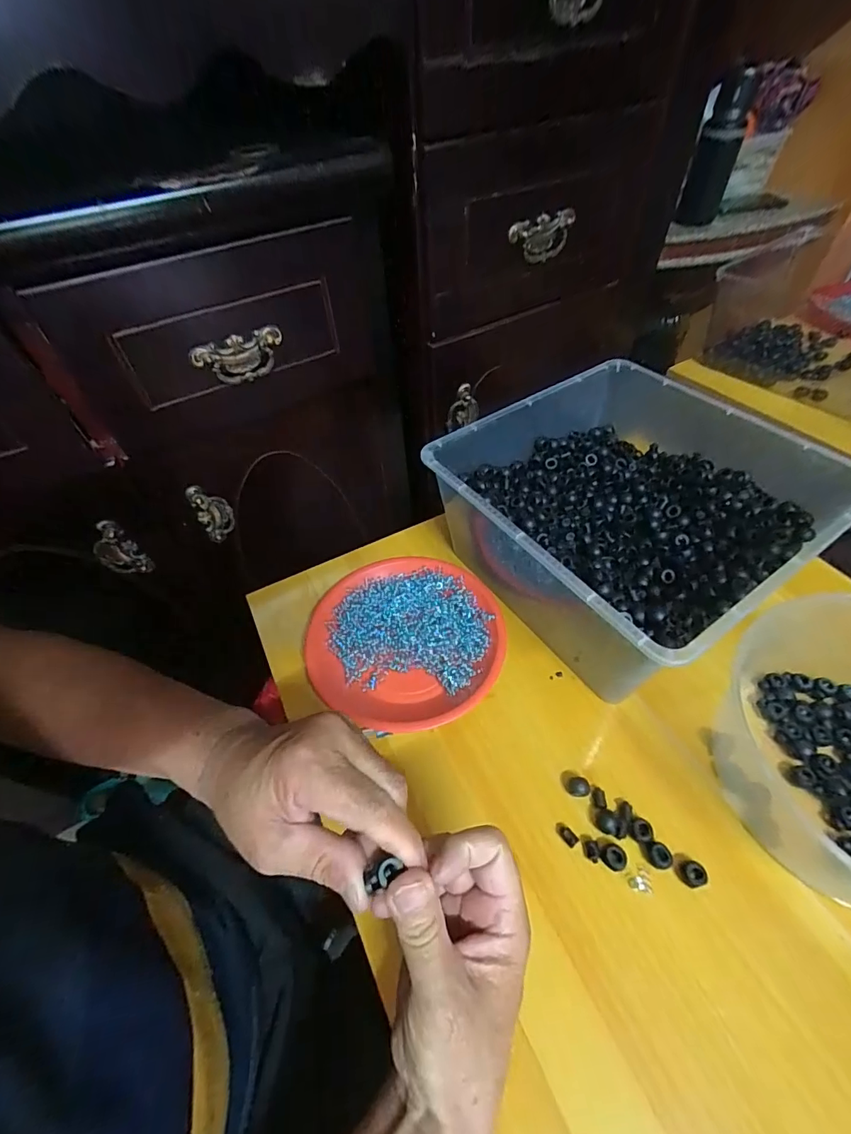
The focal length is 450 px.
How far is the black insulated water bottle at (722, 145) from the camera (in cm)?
98.2
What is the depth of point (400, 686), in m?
0.447
